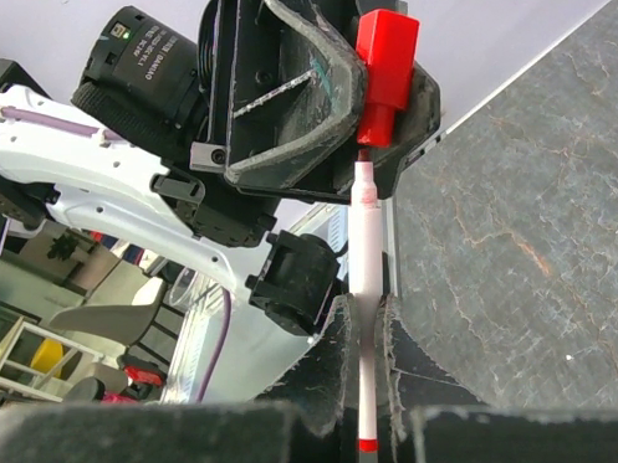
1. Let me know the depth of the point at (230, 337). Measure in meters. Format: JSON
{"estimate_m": 0.890}
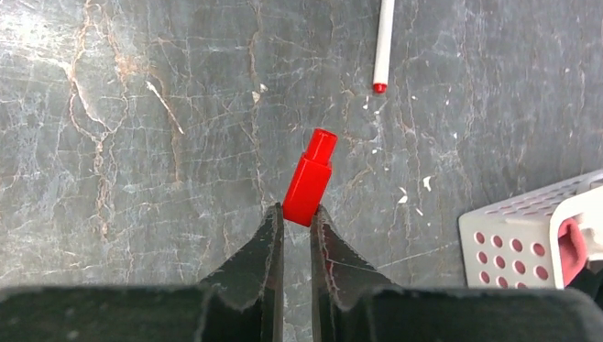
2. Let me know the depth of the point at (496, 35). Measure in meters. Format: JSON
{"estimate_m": 0.327}
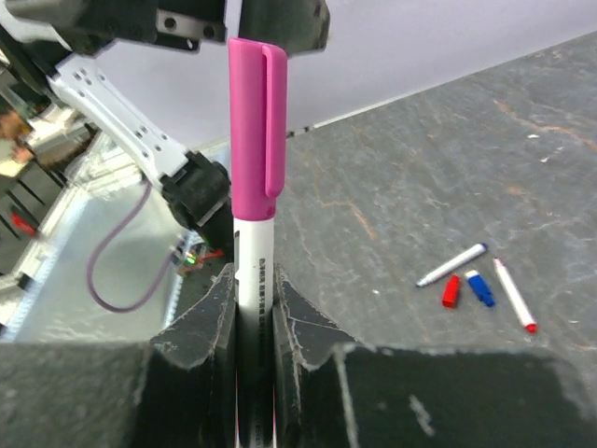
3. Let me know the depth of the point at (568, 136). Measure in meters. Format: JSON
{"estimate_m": 0.514}
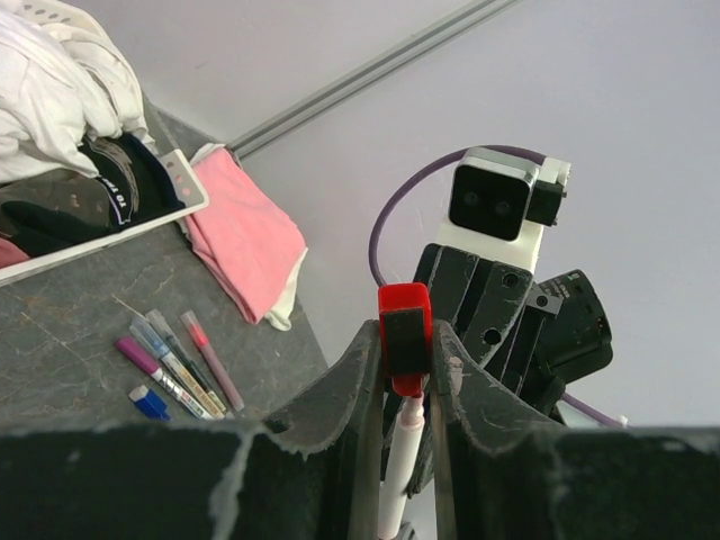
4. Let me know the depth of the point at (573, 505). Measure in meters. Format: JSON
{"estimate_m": 0.029}
